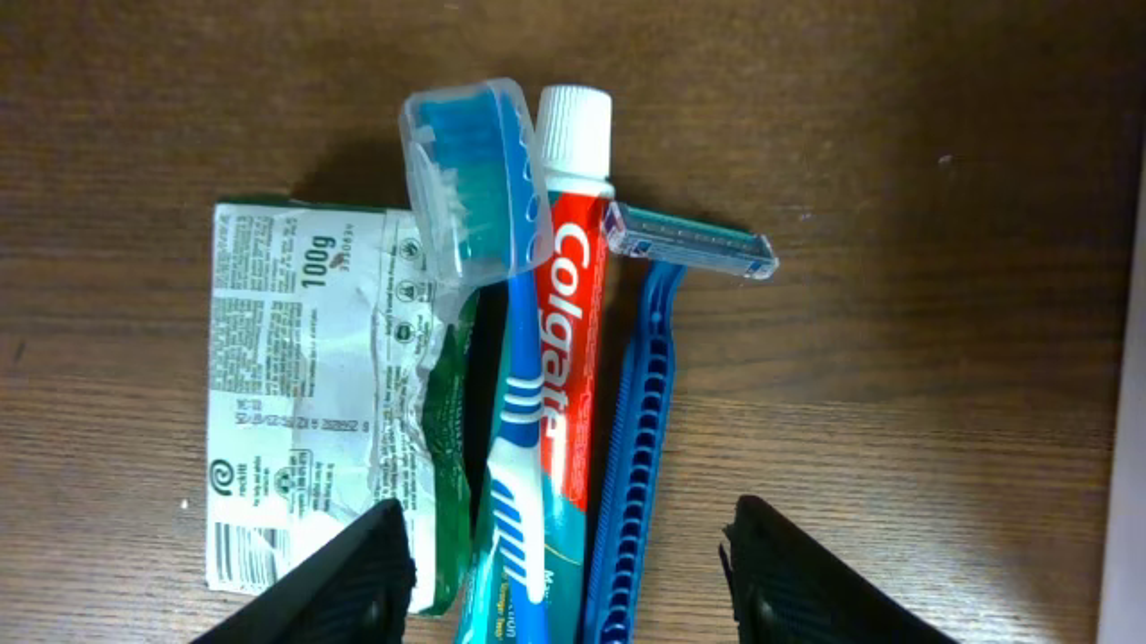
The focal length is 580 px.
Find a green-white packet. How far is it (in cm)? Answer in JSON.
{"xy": [341, 331], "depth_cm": 11.9}
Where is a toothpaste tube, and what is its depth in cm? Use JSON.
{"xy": [575, 113], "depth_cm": 12.2}
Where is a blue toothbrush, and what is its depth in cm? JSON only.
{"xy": [468, 127], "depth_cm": 10.3}
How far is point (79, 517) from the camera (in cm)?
15.5
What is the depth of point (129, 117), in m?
0.148
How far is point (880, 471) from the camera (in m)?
0.146
